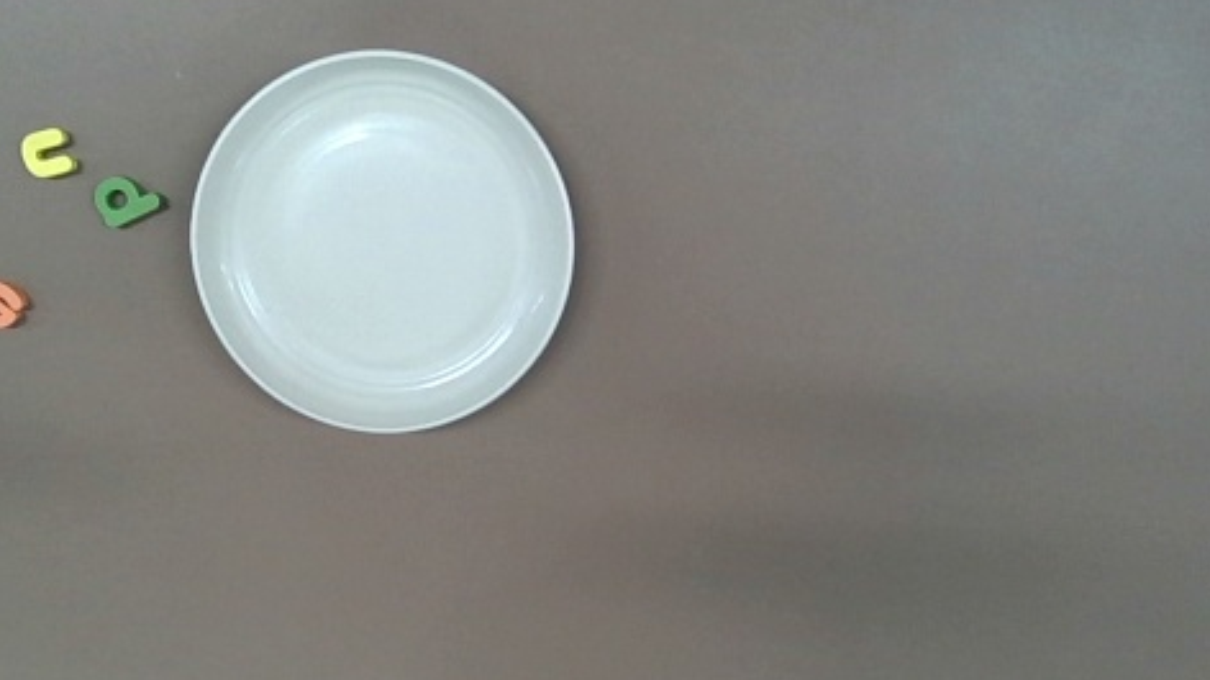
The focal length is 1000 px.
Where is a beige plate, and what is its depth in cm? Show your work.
Position in the image: (383, 242)
Endpoints: (190, 243), (575, 243)
Size in pixels = 575 − 190 = 385 px
Physical size ≈ 20.1 cm
Depth = focal length × physical size ÷ size in pixels = 1000 × 20.1 ÷ 385 = 52.2 cm
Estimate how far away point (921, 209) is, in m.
0.534
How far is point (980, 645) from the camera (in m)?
0.594
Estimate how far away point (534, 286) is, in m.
0.536
